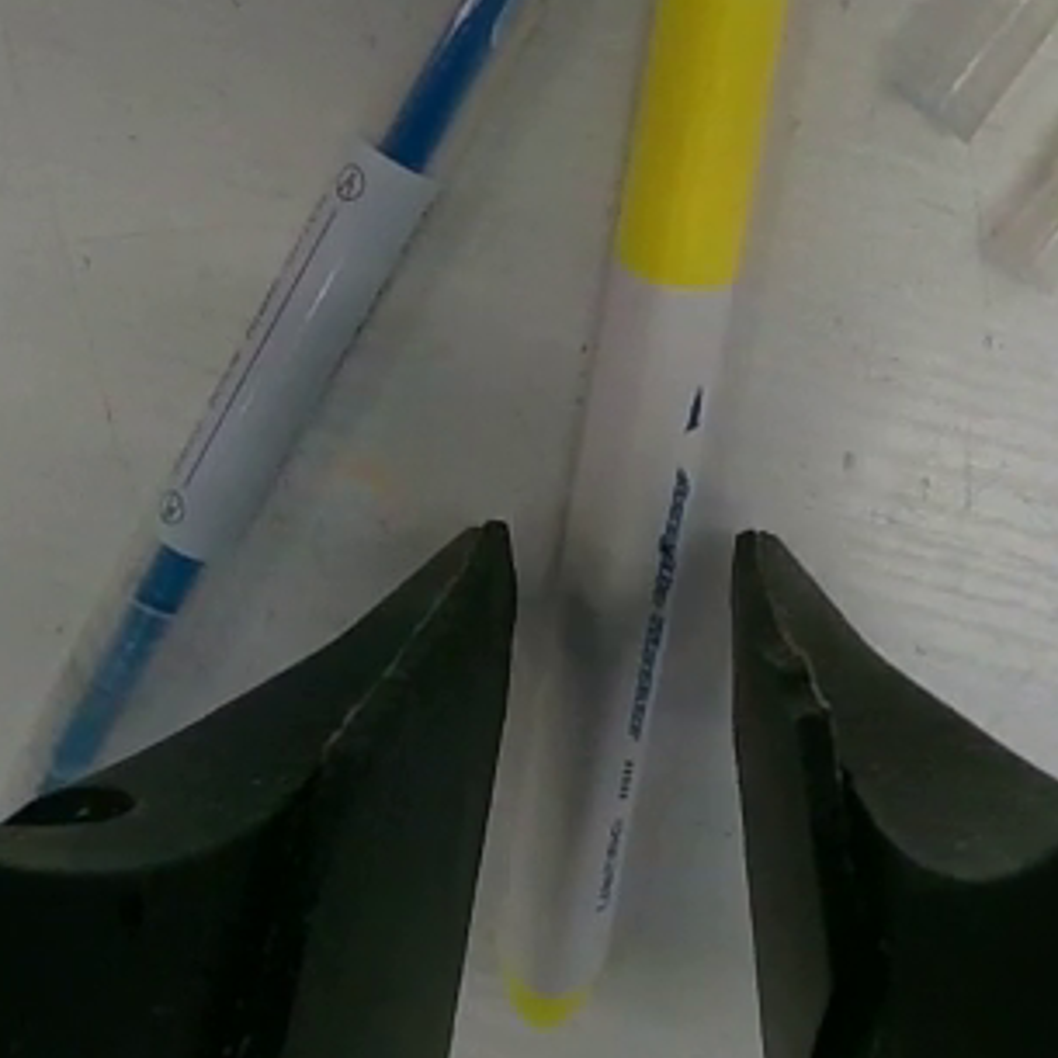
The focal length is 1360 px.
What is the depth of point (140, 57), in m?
0.137
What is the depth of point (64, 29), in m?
0.136
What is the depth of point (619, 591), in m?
0.154
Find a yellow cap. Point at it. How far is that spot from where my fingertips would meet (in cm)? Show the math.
Where the fingertips would meet: pixel (619, 567), depth ≈ 14.9 cm
Yellow cap: pixel (719, 15), depth ≈ 13.3 cm
Ahead = object depth - fingertip depth = 13.3 - 14.9 = -1.6 cm
Right of the fingertips ≈ 1.0 cm
Down from the fingertips ≈ -5.6 cm
Distance = √(ahead² + right² + down²) = √((-1.6)² + 1.0² + (-5.6)²) = 5.9 cm
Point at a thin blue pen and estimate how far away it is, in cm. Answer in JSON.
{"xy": [355, 237], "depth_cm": 14.0}
